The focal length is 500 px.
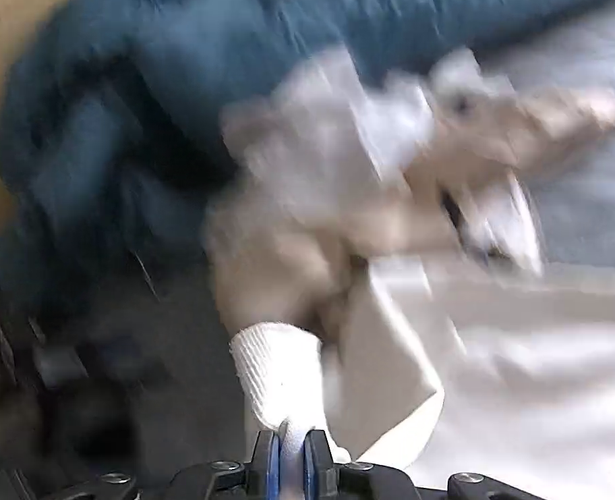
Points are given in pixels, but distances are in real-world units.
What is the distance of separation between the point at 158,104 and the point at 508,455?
680mm

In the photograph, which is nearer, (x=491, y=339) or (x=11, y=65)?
(x=491, y=339)

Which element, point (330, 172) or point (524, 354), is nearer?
point (524, 354)

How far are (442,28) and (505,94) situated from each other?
21.4cm

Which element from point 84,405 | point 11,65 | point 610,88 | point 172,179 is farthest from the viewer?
point 11,65

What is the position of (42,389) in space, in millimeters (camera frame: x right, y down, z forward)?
(-290, 144, 482)

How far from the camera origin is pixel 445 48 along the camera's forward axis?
802 millimetres

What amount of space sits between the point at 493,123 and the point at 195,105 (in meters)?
0.409

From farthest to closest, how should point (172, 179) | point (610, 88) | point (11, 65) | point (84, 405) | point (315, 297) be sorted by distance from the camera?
point (11, 65), point (172, 179), point (610, 88), point (84, 405), point (315, 297)

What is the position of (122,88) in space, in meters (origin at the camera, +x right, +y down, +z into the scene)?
(-0.289, -0.264, 0.739)

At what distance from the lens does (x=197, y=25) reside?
29.12 inches

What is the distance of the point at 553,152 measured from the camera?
0.502 meters

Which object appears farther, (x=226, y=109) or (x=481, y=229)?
(x=226, y=109)

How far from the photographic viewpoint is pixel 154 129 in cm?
74.4

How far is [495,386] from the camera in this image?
1.054 ft

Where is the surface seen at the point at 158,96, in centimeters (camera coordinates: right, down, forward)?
(-22.3, -23.9, 72.5)

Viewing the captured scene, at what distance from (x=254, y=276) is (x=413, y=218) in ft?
0.513

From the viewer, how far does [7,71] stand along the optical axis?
87.9cm

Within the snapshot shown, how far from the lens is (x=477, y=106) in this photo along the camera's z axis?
635 mm

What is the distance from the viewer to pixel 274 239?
45.2cm

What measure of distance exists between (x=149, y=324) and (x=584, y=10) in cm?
105.0

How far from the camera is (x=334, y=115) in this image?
51.7cm

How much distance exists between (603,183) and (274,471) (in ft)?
1.550
